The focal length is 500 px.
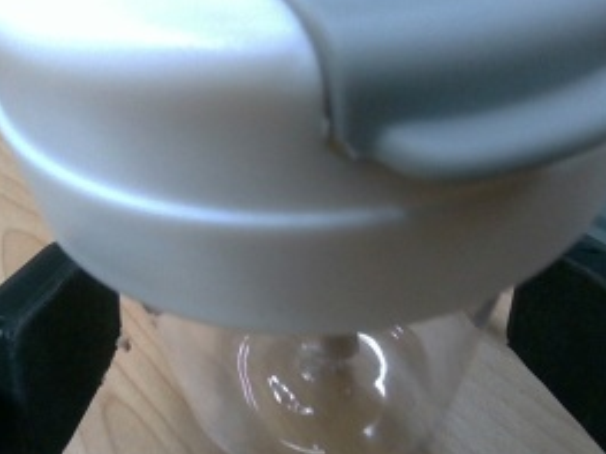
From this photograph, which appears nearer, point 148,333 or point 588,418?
point 588,418

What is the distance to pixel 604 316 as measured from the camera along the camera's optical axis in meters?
0.074

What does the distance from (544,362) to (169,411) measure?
95 millimetres

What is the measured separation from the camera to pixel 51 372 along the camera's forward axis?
0.220ft

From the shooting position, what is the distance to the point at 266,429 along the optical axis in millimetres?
127

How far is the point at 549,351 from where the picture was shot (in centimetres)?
8.5

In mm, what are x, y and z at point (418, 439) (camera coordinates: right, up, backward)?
(28, -53, -126)

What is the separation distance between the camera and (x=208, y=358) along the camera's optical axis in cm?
13.9

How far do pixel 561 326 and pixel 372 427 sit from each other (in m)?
0.061

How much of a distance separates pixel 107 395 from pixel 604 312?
0.404ft

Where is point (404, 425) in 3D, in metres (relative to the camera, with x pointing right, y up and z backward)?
(0.025, -0.050, -0.127)

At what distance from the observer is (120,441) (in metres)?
0.129

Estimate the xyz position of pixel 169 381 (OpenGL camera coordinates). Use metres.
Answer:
(-0.038, -0.044, -0.141)

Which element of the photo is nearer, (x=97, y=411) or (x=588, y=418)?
(x=588, y=418)

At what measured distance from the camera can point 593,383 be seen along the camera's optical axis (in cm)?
7.6

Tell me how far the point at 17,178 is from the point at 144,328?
0.356 feet

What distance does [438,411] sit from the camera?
13.1cm

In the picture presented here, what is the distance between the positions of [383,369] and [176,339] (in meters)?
0.060

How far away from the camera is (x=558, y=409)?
132 mm
